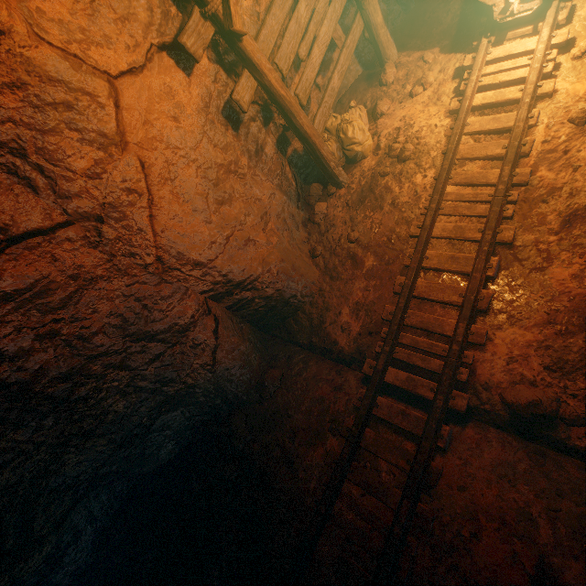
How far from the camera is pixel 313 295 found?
4707 millimetres

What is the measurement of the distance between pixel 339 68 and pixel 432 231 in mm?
3077

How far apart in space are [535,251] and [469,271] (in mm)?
702

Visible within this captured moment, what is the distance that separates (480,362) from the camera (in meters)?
3.27

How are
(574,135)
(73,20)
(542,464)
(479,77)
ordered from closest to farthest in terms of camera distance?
(73,20) < (542,464) < (574,135) < (479,77)

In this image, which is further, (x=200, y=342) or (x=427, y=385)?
(x=200, y=342)

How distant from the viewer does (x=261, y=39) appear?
3.50m

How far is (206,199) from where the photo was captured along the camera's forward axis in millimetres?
3662

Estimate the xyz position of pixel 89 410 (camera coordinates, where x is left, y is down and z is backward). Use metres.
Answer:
(2.35, 1.36, -3.39)

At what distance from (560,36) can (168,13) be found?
4.78m

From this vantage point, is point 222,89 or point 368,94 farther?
point 368,94

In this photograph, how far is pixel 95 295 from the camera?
9.87 feet

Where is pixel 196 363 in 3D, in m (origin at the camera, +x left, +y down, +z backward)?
(1.30, 0.95, -3.94)

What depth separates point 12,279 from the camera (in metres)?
2.45

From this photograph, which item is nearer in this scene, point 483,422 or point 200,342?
point 483,422

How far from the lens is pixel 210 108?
11.7ft

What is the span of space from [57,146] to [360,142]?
13.3 feet

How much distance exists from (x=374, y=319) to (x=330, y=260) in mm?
1265

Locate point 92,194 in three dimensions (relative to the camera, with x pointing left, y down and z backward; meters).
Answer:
(1.87, -0.92, -2.73)

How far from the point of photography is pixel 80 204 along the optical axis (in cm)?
271

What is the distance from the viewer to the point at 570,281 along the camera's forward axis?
9.98 feet

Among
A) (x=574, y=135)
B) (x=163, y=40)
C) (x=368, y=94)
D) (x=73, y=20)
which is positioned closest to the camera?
(x=73, y=20)

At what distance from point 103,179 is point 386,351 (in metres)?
3.54
